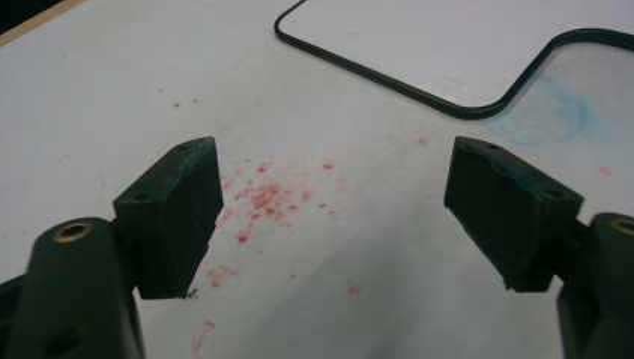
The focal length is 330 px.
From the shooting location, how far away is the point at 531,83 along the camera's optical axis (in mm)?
160

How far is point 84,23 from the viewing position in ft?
0.97

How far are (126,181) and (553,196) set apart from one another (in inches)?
7.40

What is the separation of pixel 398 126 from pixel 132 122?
0.530 ft

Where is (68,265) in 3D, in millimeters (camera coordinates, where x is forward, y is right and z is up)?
(61, -47, -16)

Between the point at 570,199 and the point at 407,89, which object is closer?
the point at 570,199

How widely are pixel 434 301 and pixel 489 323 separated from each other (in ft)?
0.06

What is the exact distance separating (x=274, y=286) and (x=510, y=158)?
0.09 metres

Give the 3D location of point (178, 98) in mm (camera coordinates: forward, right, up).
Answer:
(208, -89, 52)

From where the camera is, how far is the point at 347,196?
0.478 ft

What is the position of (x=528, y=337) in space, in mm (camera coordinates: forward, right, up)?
(105, 69, -51)

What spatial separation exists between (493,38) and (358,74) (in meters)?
0.07

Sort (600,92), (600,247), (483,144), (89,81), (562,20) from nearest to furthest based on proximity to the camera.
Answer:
(600,247)
(483,144)
(600,92)
(562,20)
(89,81)

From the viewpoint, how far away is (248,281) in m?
0.13

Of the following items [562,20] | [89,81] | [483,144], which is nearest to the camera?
[483,144]

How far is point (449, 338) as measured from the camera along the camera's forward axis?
109 mm

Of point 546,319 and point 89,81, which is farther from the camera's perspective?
point 89,81

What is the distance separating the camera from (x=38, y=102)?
0.776ft

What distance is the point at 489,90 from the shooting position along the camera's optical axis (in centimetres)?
15.8

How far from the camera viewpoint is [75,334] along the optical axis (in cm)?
4.8

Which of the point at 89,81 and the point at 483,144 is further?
the point at 89,81

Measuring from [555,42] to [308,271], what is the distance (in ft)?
0.55

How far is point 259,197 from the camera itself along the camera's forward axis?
154 millimetres
